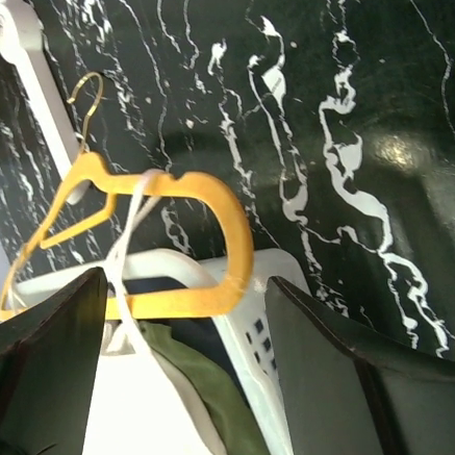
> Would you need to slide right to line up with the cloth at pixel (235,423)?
yes
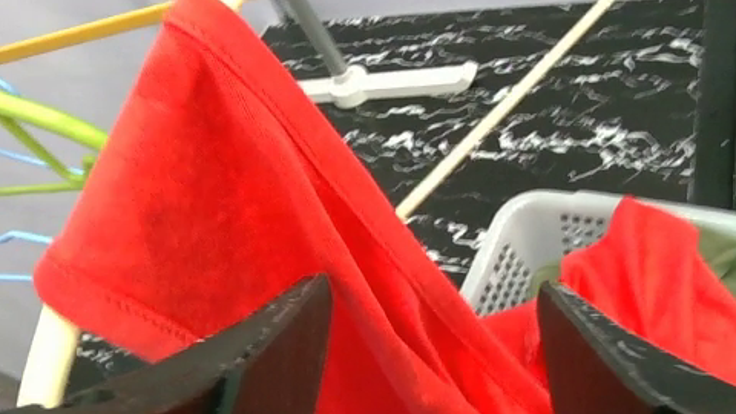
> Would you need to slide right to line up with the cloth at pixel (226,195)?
no
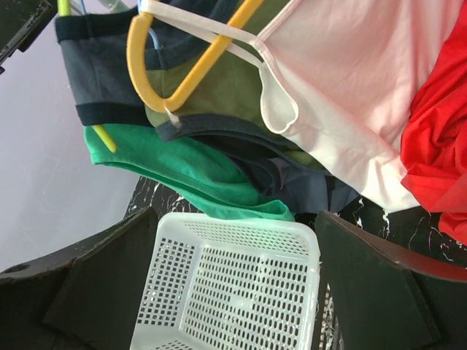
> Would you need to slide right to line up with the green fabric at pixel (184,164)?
no
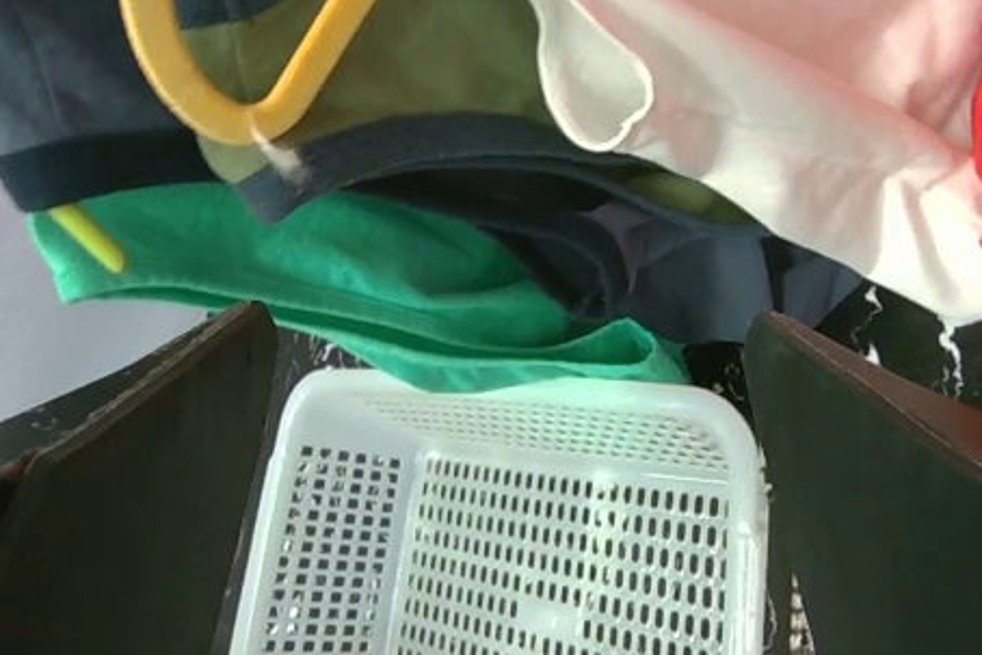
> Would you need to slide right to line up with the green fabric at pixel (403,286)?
no
